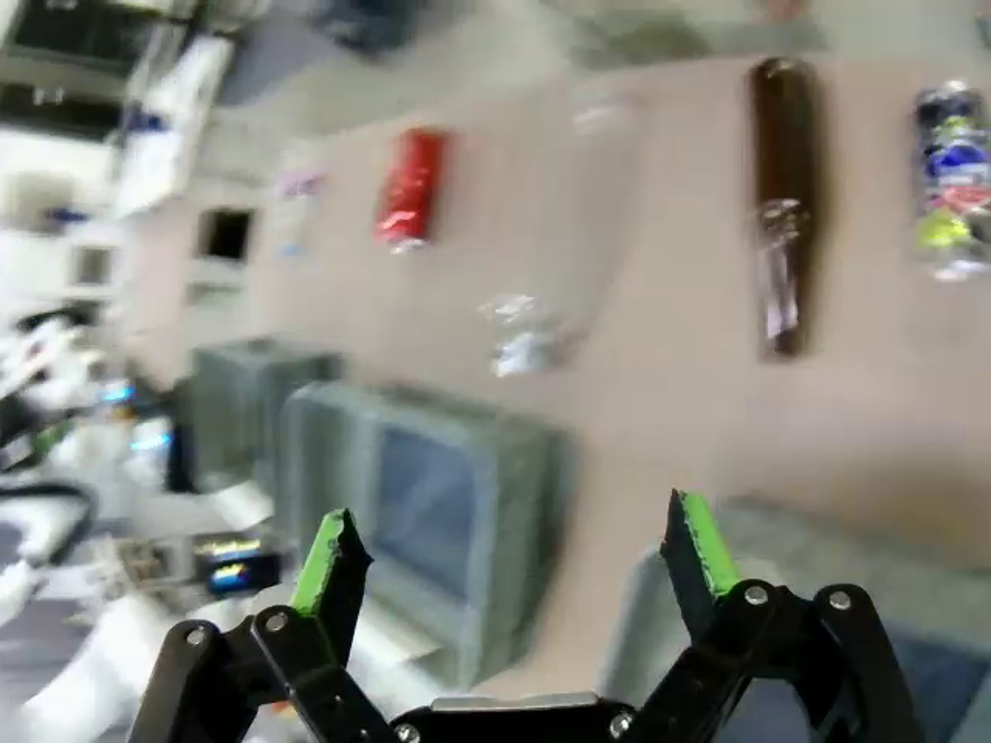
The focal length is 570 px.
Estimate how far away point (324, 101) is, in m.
2.494
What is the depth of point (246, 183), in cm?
291.0
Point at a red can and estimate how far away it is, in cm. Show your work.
Pixel: (411, 186)
Endpoints: (384, 184), (439, 196)
Span in pixels = √((439 - 384)² + (196 - 184)²) = 56 px
Real span ≈ 6.0 cm
Depth = focal length × real span / span in pixels = 570 × 6.0 / 56 = 61.1 cm
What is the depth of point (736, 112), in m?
0.361
